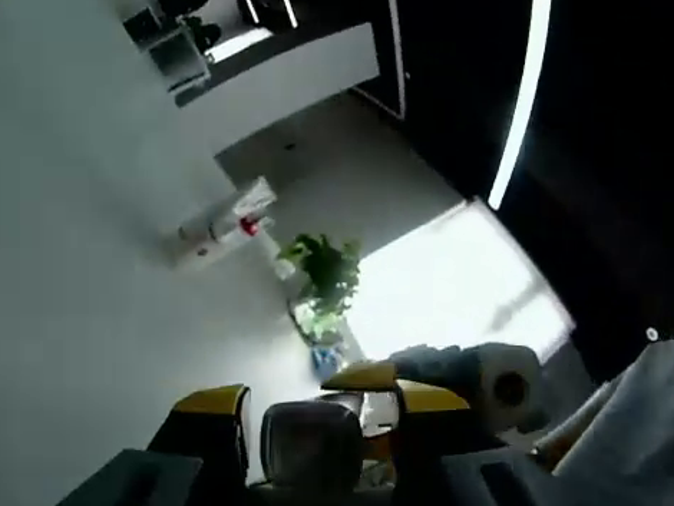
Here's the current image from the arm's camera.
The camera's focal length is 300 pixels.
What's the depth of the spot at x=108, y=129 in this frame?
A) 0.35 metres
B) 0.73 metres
A
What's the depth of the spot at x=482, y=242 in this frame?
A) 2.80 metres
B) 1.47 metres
A
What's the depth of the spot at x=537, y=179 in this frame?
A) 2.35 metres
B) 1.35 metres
A
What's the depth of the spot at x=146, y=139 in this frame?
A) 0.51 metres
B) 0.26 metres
A
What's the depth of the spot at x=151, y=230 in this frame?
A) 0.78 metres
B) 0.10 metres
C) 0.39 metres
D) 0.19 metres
C
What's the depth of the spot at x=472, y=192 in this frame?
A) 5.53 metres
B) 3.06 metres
B
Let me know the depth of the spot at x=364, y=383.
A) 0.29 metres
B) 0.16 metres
B
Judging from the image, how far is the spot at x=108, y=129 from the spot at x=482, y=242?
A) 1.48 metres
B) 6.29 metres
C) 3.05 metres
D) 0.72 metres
C
